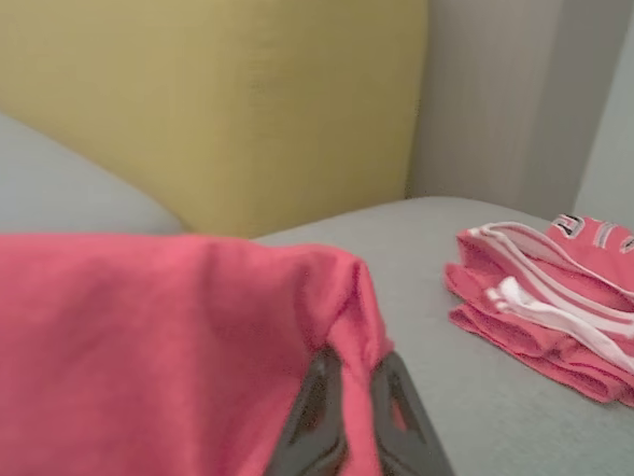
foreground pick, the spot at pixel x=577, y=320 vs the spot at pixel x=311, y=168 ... spot at pixel x=577, y=320
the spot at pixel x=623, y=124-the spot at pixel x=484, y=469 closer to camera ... spot at pixel x=484, y=469
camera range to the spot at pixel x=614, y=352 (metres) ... 0.300
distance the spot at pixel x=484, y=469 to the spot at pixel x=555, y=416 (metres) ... 0.066
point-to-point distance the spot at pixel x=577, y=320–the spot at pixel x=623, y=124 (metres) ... 0.602
